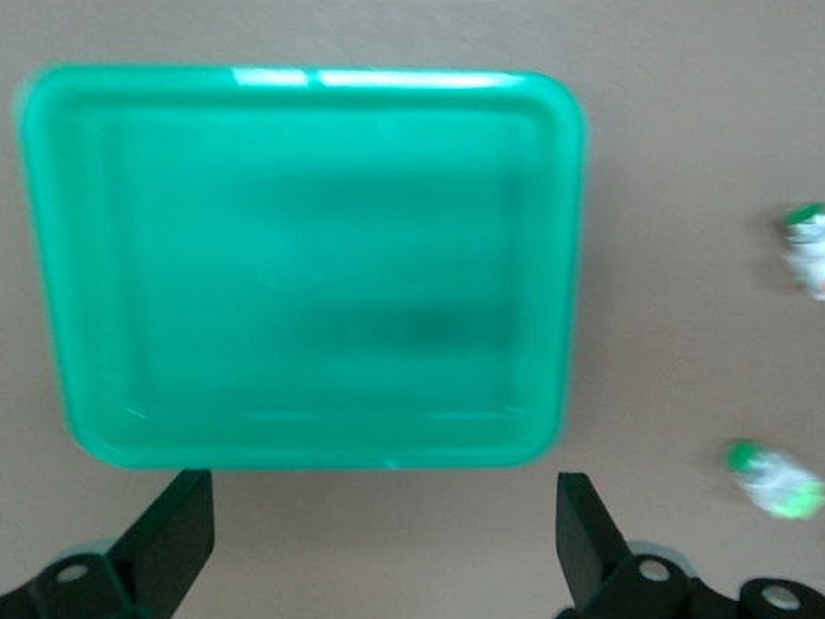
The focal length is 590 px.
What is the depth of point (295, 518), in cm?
44.3
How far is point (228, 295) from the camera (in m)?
0.393
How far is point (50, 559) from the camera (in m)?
0.446
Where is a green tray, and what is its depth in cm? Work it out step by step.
Pixel: (309, 268)
Endpoints: (42, 265), (574, 270)
Size in pixels = sqrt((574 - 42)^2 + (270 - 265)^2) = 532 px
Physical size: about 33.0 cm
Distance = focal length * physical size / size in pixels = 590 * 33.0 / 532 = 36.6 cm
